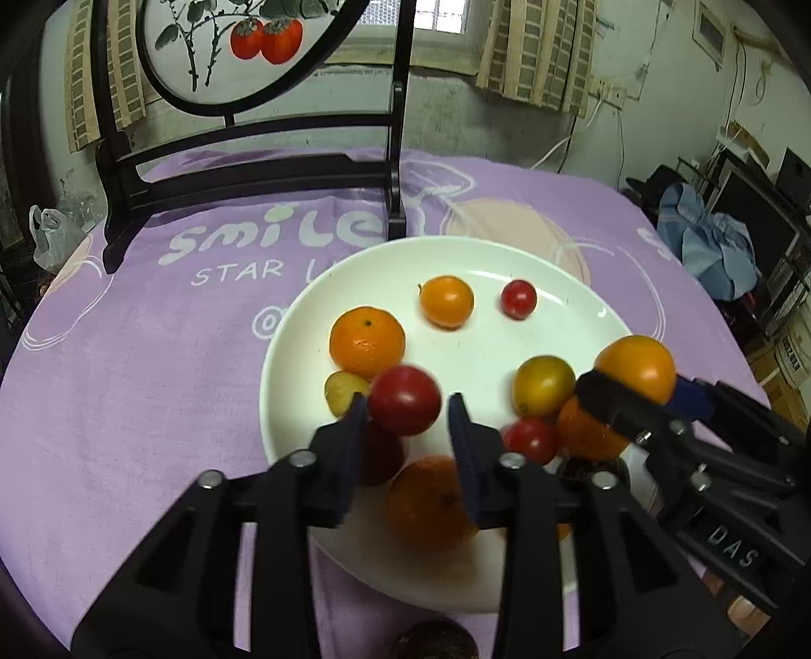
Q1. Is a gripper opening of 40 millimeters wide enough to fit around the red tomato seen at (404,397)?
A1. Yep

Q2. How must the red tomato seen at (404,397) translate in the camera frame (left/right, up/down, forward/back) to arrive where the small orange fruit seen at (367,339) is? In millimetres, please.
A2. 20 to the left, 17 up, 61 forward

